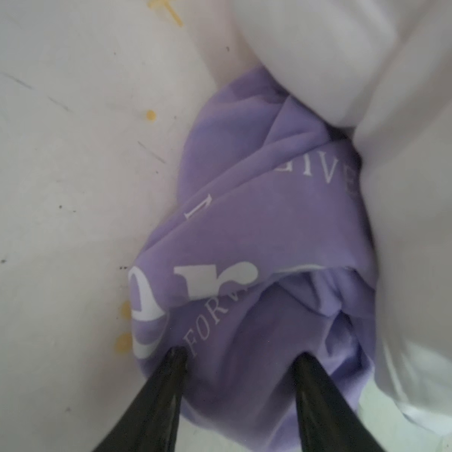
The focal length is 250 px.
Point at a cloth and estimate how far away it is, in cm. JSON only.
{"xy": [259, 234], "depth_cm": 7.4}
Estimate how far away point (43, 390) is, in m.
0.084
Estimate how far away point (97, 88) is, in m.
0.100
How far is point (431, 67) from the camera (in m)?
0.054
